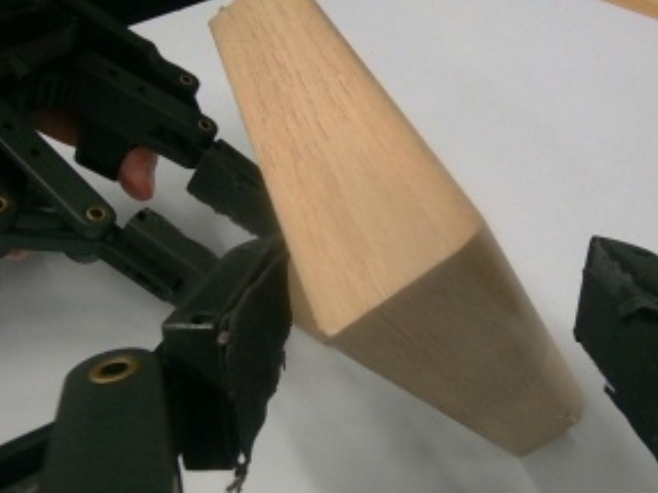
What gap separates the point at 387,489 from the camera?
6.30 inches

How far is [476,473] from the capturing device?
0.516 feet

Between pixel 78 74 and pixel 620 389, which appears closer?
pixel 620 389

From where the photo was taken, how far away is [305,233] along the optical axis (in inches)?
3.29

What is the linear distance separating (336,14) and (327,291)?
14.83 inches

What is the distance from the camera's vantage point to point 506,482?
0.15 meters

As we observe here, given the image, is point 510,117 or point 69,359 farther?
point 510,117

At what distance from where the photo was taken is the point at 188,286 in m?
0.16

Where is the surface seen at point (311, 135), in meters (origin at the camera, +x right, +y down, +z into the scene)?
(-0.003, -0.021, 0.096)

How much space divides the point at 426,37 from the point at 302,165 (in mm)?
304

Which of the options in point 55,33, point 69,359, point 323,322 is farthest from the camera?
point 69,359

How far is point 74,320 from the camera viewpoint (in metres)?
0.23

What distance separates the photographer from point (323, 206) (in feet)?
0.28

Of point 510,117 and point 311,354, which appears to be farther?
point 510,117

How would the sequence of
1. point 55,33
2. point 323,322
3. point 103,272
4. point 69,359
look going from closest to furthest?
point 323,322, point 55,33, point 69,359, point 103,272

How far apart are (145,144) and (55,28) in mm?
45

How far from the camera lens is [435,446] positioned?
166mm

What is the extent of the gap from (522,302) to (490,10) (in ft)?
1.15

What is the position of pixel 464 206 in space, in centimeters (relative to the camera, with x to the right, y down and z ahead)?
(2.0, -0.6, 7.3)

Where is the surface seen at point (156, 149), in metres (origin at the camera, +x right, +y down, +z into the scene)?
(-0.063, -0.036, 0.194)

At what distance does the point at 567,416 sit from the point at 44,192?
0.546 ft

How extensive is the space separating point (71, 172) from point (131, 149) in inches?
2.21

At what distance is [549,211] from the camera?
0.741ft
